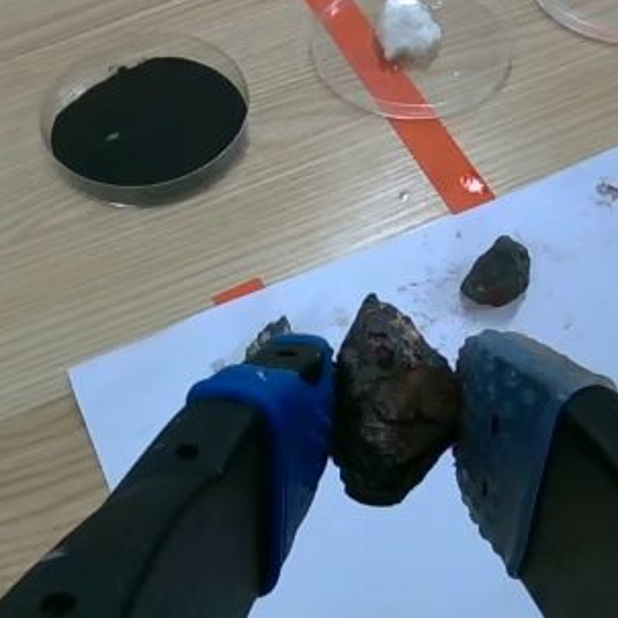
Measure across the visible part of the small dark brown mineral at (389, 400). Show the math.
Real size ≈ 2.0 cm
Opposite edges: (335, 398), (458, 403)
Size in the image = √((458 - 335)² + (403 - 398)²) = 123 px
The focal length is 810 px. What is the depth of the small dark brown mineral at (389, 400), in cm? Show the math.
Distance = focal length · real size / size in the image = 810 · 2.0 / 123 = 13.2 cm
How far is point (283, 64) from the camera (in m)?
0.364
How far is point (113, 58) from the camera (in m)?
0.365
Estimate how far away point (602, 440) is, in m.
0.102
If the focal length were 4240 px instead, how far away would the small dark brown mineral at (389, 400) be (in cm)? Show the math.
Distance = focal length · real size / size in the image = 4240 · 2.0 / 123 = 68.9 cm
